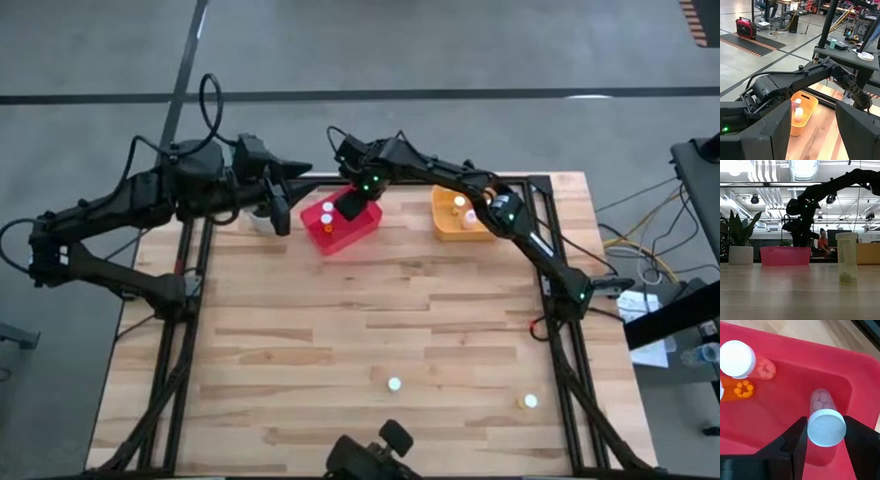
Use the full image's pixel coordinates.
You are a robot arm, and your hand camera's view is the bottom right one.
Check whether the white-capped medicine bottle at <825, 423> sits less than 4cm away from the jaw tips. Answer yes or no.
Yes

